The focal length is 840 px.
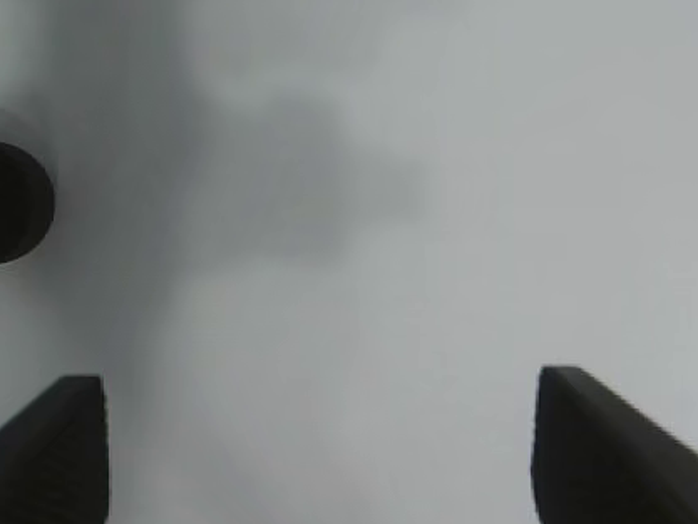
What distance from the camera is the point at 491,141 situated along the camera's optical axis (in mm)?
319

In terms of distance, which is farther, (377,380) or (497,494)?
(377,380)

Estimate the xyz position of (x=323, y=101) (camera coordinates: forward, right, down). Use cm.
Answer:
(32.7, -1.0, -6.3)

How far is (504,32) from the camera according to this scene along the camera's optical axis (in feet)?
1.037

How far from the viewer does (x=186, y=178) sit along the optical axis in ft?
1.107

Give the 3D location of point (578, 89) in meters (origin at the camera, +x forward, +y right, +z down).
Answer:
(0.313, 0.085, -0.064)

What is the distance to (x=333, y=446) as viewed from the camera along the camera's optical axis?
33.7cm

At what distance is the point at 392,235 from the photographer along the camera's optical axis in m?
0.326

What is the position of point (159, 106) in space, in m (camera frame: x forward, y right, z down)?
(0.337, -0.078, -0.064)

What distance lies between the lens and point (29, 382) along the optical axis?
35.4cm

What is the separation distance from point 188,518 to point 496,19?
9.19 inches

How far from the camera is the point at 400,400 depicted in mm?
331

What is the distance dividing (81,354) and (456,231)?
164 millimetres

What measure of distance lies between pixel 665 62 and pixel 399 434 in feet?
0.558

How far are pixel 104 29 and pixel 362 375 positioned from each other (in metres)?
0.178

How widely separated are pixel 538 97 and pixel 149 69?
0.510ft

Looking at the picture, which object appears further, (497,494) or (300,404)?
(300,404)

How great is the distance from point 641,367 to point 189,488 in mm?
182

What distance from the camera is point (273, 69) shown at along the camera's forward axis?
329 mm

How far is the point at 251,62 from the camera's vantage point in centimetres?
33.1
